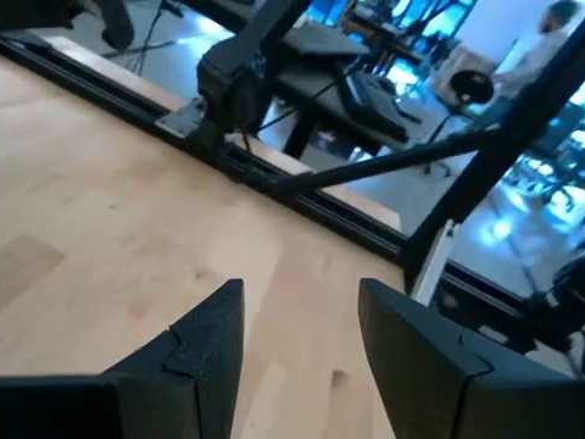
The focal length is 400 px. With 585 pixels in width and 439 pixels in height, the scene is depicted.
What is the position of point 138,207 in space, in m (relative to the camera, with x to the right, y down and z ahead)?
(-0.183, -0.014, 0.455)

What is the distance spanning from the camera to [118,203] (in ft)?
1.467

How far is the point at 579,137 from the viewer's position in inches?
184.66

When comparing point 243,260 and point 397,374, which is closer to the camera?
point 397,374

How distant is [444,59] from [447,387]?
475.1cm

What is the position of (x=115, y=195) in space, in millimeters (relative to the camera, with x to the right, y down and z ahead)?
(-211, -28, 454)

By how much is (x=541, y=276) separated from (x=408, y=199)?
121.0 cm

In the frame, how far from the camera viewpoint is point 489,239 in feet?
11.190

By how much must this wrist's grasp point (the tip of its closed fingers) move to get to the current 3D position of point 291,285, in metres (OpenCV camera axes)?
(-0.003, 0.059, 0.362)

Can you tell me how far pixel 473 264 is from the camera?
289.3 cm

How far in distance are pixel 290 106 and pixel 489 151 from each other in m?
0.625

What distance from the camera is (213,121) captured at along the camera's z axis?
0.592 meters

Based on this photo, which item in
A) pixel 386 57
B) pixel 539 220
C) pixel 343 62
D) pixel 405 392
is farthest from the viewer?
pixel 539 220

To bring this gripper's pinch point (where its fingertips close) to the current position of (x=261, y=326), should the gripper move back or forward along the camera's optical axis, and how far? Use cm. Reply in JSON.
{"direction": "forward", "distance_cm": 29.2}

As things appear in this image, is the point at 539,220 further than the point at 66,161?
Yes

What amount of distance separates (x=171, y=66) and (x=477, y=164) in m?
3.265

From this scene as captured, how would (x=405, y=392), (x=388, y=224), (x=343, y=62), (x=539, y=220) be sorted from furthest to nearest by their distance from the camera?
(x=539, y=220)
(x=343, y=62)
(x=388, y=224)
(x=405, y=392)

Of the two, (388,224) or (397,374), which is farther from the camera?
(388,224)

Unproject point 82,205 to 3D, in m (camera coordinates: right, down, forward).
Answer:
(-0.231, -0.016, 0.416)

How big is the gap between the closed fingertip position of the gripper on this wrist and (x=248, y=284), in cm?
33.8

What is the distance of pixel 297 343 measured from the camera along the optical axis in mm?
407

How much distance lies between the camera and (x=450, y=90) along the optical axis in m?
4.202

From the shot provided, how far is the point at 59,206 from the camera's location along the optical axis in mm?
399

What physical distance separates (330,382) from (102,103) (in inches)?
20.48

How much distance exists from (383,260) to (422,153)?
0.574 ft

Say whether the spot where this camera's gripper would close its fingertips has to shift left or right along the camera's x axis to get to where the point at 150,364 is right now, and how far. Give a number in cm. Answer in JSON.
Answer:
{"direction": "left", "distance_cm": 2.4}

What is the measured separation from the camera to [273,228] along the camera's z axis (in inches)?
21.72
